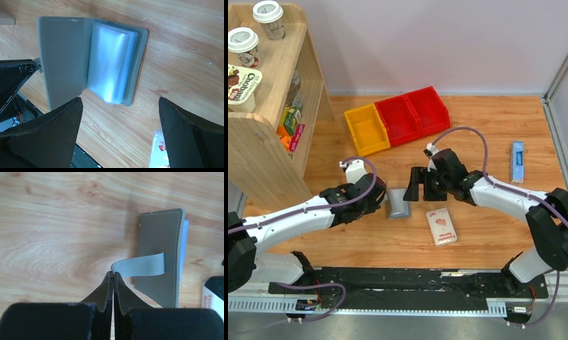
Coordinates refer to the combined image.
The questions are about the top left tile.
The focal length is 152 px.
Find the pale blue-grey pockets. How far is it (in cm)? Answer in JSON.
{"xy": [110, 63], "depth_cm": 18.8}
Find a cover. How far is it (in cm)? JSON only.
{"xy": [62, 59], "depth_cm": 16.8}
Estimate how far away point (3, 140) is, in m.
0.050
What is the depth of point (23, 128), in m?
0.073
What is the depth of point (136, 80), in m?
0.195
